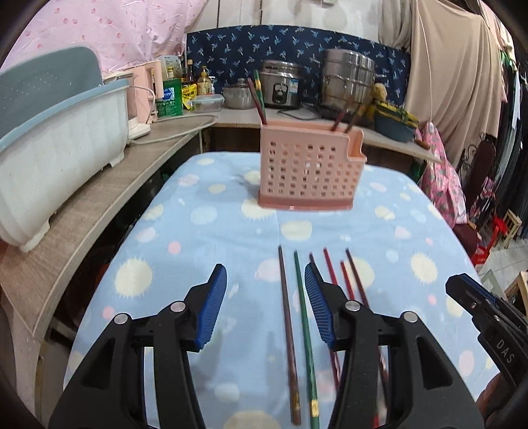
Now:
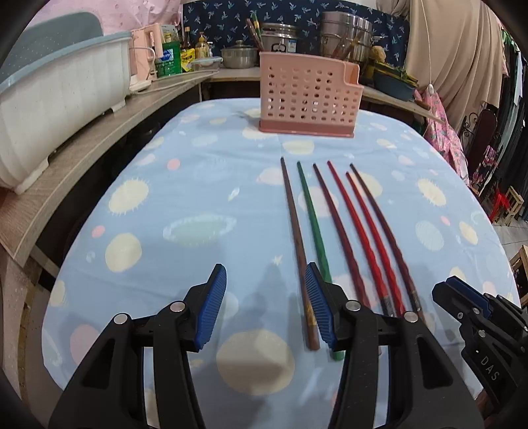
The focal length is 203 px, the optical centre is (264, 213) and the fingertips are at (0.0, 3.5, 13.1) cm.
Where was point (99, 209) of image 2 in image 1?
[106, 287]
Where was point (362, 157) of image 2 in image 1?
[358, 238]
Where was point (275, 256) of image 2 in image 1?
[269, 357]
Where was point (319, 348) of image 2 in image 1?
[301, 423]
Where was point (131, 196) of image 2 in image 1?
[136, 279]
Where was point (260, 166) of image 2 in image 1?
[258, 256]
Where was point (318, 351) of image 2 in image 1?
[301, 425]
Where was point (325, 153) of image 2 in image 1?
[322, 237]
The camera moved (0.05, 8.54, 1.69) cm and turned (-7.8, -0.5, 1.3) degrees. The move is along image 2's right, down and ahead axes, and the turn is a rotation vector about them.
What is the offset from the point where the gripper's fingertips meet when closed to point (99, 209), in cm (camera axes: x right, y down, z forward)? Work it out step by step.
Match in image 1: (106, 287)
Lens distortion: too large to triangulate
Depth by eye ≈ 20.6 cm
Right of the camera ≈ -22.1 cm
Down from the camera ≈ -0.6 cm
Offset = (right, down, depth) − fingertips = (-22.1, -0.6, 20.6) − (0.0, 3.5, 13.1) = (-22.1, -4.1, 7.5) cm
Between the fingers? no
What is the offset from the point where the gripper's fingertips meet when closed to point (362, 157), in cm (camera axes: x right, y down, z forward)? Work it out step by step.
Match in image 1: (358, 238)
Lens distortion: too large to triangulate
Depth by eye ≈ 29.6 cm
Right of the camera ≈ 16.0 cm
Down from the camera ≈ -9.3 cm
Offset = (right, down, depth) − fingertips = (16.0, -9.3, 29.6) − (0.0, 3.5, 13.1) = (16.0, -12.8, 16.5) cm
Between the fingers? no
